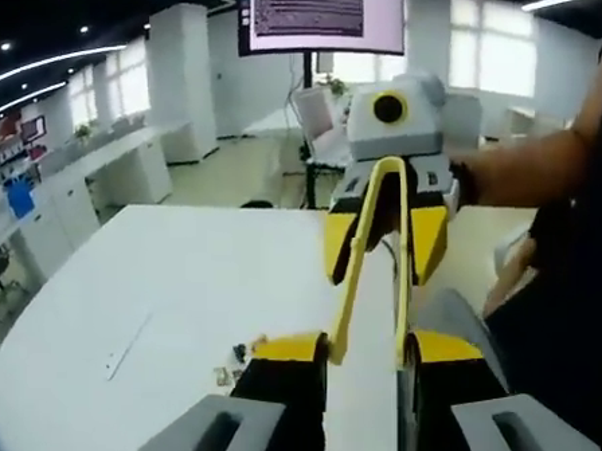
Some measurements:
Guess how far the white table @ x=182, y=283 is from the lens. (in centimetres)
around 71.4 centimetres
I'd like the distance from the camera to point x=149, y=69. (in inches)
around 145.0 inches
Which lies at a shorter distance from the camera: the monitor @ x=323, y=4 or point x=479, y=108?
the monitor @ x=323, y=4
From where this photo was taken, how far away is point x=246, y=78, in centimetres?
around 436.1 centimetres
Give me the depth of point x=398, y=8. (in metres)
around 0.768 metres
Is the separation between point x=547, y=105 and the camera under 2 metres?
no
